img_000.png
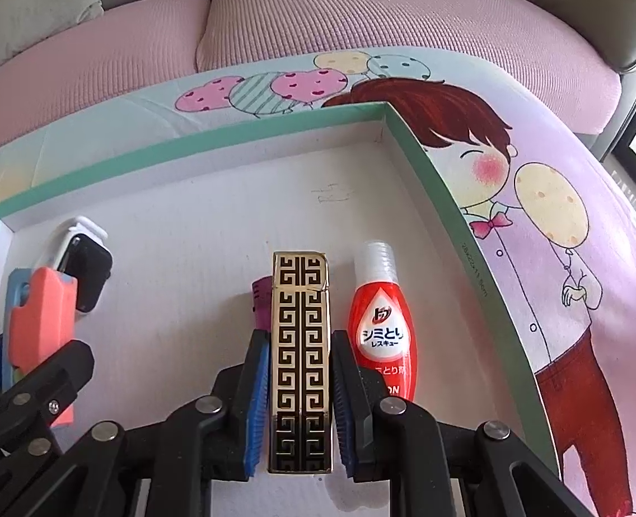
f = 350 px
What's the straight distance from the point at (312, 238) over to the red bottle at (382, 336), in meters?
0.068 meters
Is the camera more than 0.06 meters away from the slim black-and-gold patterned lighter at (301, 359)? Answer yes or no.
yes
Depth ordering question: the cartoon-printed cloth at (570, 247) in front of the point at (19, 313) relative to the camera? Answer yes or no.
no
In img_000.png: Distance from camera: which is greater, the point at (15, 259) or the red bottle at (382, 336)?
the point at (15, 259)
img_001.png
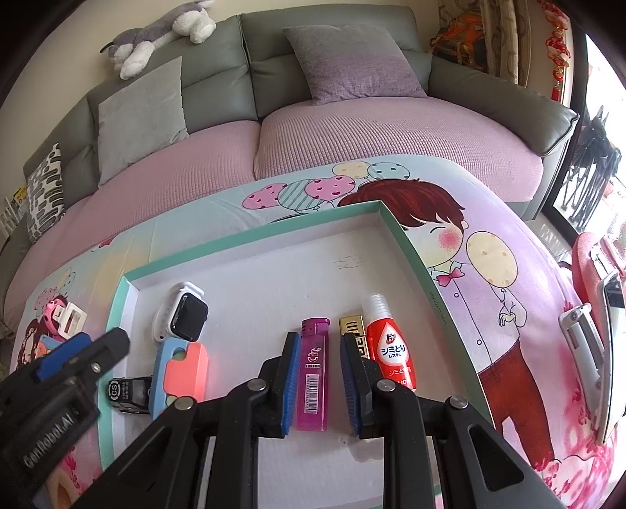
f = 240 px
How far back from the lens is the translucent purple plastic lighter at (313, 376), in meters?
0.147 meters
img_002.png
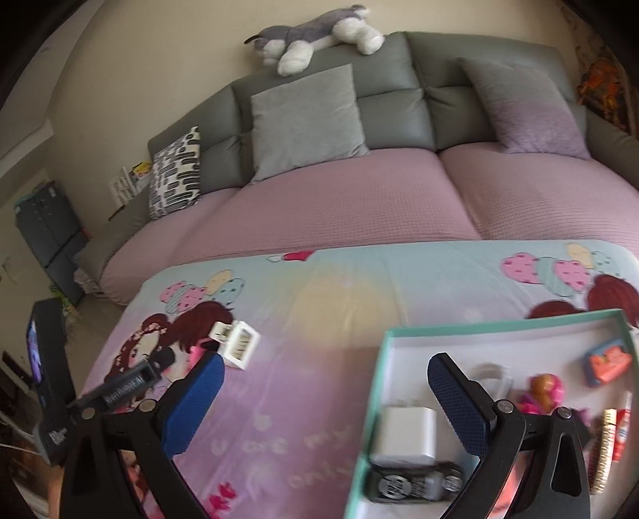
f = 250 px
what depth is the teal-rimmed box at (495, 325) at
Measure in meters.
0.178 meters
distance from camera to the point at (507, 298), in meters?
0.216 meters
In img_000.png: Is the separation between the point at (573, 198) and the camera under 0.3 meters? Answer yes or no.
yes
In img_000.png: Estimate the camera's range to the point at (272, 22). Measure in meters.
0.363 meters
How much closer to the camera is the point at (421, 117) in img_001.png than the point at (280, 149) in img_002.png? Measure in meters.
0.254 meters
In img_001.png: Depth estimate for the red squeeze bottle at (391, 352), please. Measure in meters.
0.141 meters
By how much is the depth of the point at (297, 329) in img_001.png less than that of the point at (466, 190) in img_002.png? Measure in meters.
0.273 meters
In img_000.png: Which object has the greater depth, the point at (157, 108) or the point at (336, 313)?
the point at (157, 108)
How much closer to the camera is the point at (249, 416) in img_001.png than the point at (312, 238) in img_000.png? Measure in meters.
0.114 meters
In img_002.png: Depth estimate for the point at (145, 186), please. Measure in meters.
1.379 meters
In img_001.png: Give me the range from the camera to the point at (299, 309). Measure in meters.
0.190 meters
